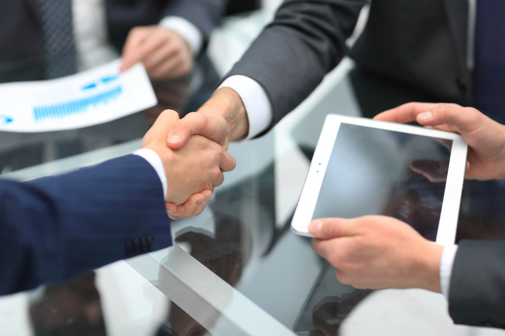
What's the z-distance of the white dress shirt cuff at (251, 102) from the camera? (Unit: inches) about 40.1 in
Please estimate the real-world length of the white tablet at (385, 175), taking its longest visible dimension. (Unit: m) about 0.173 m
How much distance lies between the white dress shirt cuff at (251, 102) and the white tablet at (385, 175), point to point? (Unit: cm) about 25.7 cm
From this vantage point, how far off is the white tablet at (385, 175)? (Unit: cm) about 83.5 cm
